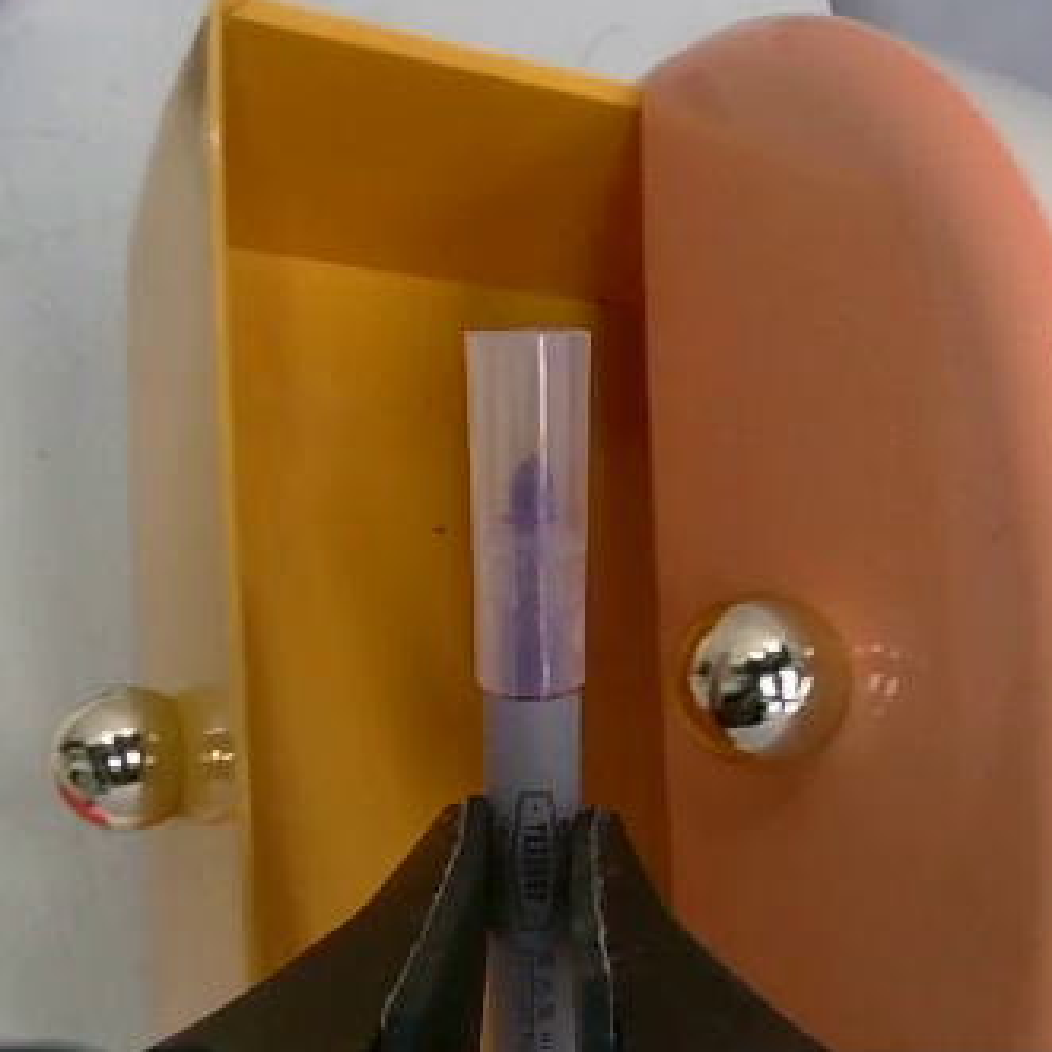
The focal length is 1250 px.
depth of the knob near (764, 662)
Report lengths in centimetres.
15.8cm.
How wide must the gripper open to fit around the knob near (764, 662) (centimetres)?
2.1cm.
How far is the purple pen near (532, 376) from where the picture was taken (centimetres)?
12.8cm.
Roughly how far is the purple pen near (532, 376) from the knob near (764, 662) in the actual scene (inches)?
2.0in.
